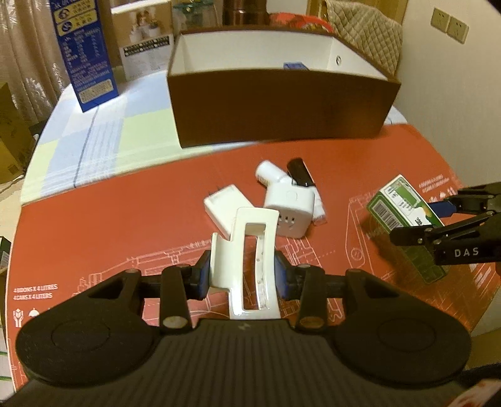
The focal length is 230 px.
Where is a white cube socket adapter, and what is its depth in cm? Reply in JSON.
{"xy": [294, 202], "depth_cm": 21.1}
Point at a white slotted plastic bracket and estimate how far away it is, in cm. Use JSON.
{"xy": [258, 222], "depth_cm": 15.9}
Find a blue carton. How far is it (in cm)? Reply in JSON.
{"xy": [80, 40], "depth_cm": 27.3}
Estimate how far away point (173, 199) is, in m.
0.28
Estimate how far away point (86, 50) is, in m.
0.30
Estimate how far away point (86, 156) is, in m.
0.32
